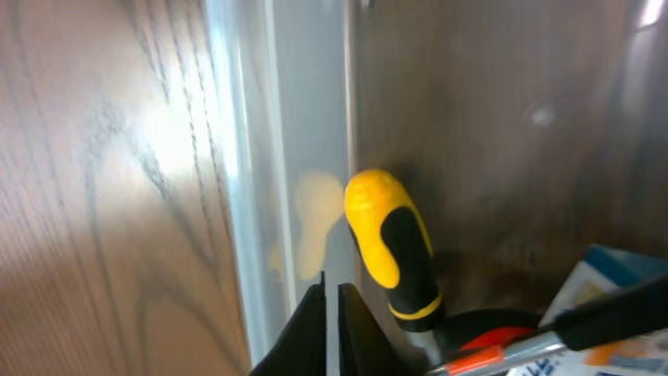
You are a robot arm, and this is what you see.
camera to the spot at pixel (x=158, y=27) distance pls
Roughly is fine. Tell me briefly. Around 6 inches.
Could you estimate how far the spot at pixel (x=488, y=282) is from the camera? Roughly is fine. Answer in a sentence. The depth is 7 inches.
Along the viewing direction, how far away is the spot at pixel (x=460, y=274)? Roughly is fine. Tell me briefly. Depth: 7 inches.
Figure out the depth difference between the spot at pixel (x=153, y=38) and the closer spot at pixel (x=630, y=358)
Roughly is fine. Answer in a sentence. The spot at pixel (x=153, y=38) sits 2 inches further back.
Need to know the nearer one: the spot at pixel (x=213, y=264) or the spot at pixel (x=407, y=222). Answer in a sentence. The spot at pixel (x=407, y=222) is closer.
